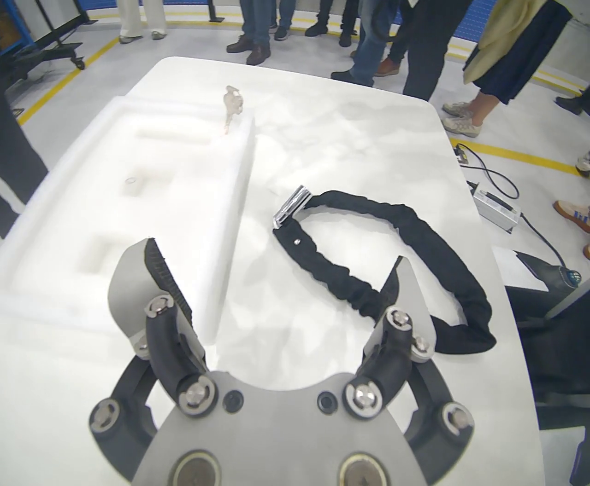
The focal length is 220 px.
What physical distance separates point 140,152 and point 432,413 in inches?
13.52

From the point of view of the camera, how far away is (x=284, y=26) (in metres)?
1.839

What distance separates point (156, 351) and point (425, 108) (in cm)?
60.1

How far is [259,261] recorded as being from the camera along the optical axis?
0.245 metres

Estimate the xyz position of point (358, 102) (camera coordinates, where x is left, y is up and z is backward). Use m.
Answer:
(-0.151, 0.288, -0.427)

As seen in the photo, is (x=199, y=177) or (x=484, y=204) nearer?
(x=199, y=177)

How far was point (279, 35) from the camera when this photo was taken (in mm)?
1920

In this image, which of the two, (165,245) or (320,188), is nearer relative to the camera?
(165,245)

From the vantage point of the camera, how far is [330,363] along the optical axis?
7.95 inches

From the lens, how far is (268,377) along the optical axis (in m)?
0.192

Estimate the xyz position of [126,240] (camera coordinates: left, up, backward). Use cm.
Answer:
(15.0, 0.6, -20.9)

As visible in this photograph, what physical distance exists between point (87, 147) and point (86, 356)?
0.768ft

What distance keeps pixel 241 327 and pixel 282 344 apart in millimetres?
42

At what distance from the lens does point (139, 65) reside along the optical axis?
1.635 meters

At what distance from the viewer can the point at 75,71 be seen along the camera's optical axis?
1593mm

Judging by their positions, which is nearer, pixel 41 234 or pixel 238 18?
pixel 41 234

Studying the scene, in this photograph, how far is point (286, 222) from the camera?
0.824 feet

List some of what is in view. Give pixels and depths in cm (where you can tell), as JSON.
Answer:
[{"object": "key", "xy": [232, 107], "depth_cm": 27.9}, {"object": "chain", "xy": [415, 230]}, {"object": "white foam tray", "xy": [61, 184], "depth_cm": 22.1}]
